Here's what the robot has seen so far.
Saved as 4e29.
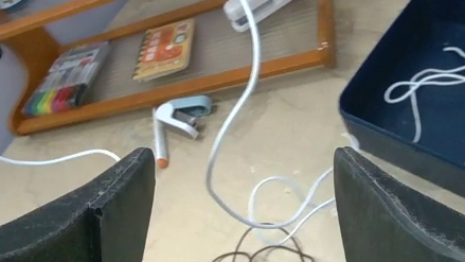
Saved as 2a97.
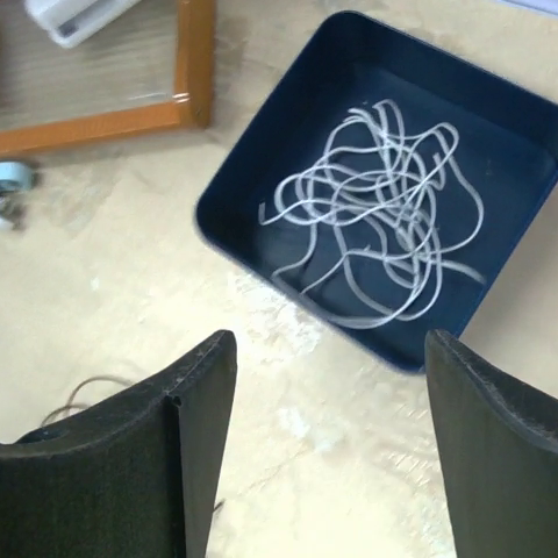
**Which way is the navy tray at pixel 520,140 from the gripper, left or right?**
right

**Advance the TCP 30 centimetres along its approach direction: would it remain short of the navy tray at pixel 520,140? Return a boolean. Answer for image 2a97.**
False

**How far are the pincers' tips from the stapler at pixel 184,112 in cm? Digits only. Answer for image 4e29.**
43.3

